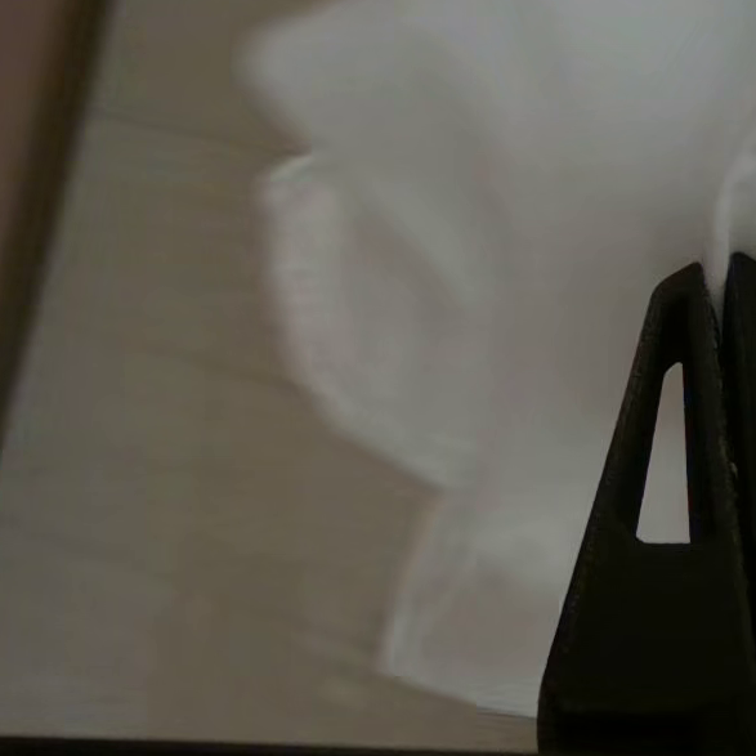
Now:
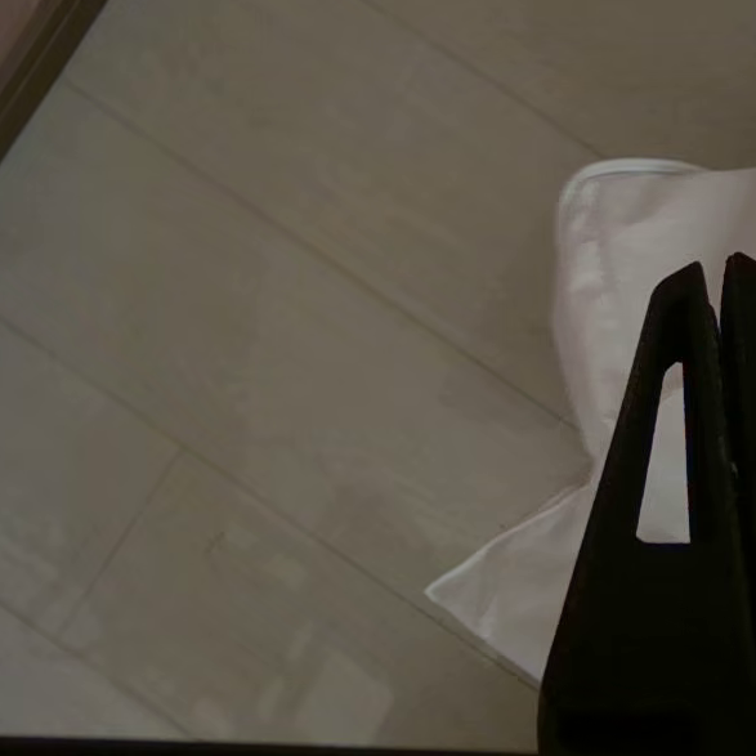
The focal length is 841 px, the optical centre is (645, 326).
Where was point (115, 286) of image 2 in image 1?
[116, 470]
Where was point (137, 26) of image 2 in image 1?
[66, 238]
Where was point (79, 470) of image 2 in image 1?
[135, 647]
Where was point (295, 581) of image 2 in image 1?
[345, 692]
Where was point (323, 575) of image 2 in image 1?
[367, 678]
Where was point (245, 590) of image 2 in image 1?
[304, 715]
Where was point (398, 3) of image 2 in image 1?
[266, 135]
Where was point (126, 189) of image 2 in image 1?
[101, 381]
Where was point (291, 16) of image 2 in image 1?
[184, 181]
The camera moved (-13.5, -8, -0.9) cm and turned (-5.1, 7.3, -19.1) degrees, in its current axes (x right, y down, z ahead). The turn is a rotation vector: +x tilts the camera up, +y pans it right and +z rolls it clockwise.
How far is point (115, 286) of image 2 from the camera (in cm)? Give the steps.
In image 1: (116, 470)
Lens distortion: small
With the camera's turn undone = (116, 470) rotated by (5.1, -7.3, 19.1) degrees = (-52, 189)
Disparity in x = -52 − 115 = -167 px
Pixels from centre = -52 − 645 = -697 px
Depth = (focal length × move right − pixels from centre × move ahead) / disparity = (841 × (-13.5) − (-697) × (-0.9)) / (-167) = (-11353.5 − 627.3) / (-167) = -11980.8 / (-167) = 71.7 cm
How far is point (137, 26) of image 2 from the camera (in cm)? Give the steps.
In image 1: (66, 238)
Lens distortion: too large to triangulate
Depth ≈ 67.8 cm
